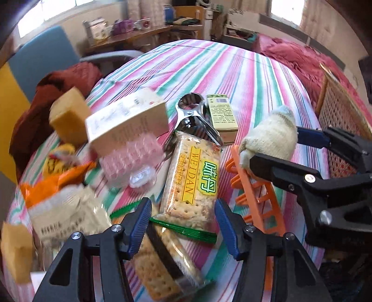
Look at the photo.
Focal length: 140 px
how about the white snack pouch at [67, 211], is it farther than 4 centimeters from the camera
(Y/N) Y
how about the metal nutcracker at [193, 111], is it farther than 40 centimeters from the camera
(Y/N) N
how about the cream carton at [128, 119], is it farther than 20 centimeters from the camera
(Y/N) N
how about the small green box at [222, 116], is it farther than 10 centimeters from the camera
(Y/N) Y
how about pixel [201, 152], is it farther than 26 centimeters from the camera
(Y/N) N
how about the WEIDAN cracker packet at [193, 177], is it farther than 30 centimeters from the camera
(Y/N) N
